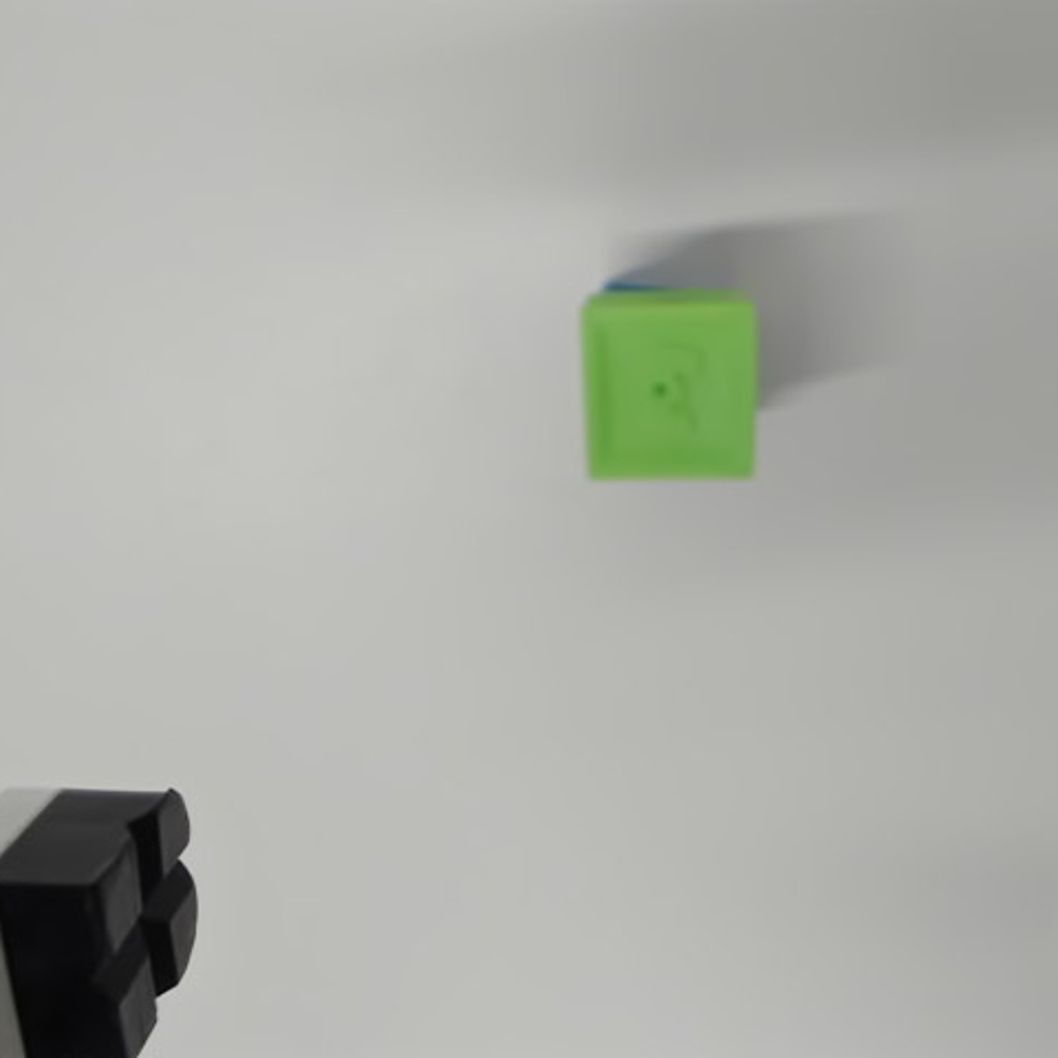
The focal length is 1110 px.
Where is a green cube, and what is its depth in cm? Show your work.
Position in the image: (671, 353)
Opposite edges: (585, 384), (757, 384)
Apparent size = 757 - 585 = 172 px
Real size ≈ 5.4 cm
Distance from the camera = focal length × real size / apparent size = 1110 × 5.4 / 172 = 34.8 cm
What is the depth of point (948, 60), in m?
0.42
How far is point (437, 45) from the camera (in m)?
0.42
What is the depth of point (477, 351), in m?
0.45
